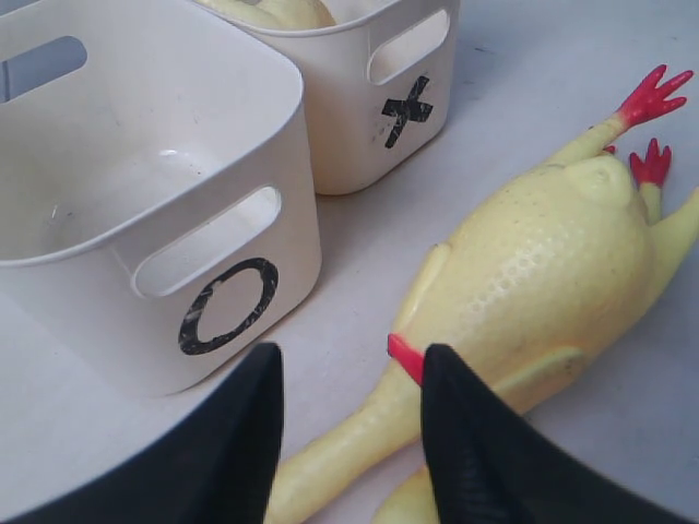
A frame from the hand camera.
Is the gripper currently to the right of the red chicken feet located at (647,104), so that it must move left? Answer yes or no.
no
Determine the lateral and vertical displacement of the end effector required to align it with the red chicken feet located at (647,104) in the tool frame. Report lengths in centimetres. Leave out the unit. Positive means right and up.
(16.3, 3.6)
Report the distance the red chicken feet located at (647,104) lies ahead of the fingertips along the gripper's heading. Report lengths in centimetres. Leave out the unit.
20.6
